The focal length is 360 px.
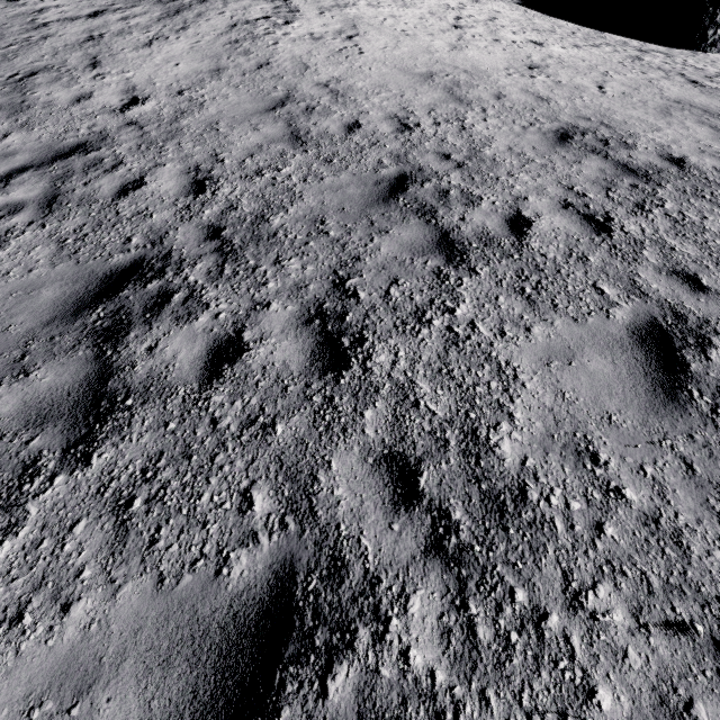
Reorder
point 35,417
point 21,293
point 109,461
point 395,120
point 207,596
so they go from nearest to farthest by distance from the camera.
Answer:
point 207,596
point 109,461
point 35,417
point 21,293
point 395,120

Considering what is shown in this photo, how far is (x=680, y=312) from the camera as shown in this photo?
374cm

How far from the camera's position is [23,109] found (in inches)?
284

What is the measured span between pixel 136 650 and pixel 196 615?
0.33 metres

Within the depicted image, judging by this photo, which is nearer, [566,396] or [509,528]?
[509,528]

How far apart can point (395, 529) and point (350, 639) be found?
2.13 ft

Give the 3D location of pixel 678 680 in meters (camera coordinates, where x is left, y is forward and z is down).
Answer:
(-1.69, 1.91, 1.70)

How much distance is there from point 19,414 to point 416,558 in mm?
3436

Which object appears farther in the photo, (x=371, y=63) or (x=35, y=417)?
(x=371, y=63)

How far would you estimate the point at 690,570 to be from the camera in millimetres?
2238

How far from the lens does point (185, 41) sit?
31.6 feet

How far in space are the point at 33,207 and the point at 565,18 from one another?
35.6m

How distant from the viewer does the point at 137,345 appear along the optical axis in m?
3.54

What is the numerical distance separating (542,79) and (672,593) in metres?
12.4

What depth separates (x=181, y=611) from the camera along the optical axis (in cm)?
213

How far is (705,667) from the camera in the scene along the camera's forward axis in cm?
194

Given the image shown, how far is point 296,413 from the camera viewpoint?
9.81ft

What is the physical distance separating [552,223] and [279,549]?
5051 mm

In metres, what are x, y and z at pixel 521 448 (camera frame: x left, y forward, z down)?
(-1.24, 2.77, 0.68)

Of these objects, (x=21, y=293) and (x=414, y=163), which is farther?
(x=414, y=163)

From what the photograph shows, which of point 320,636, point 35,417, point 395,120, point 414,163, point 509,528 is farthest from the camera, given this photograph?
point 395,120

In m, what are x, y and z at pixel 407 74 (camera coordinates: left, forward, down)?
(-1.21, 9.13, -7.23)

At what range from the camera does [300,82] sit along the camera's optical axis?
839cm
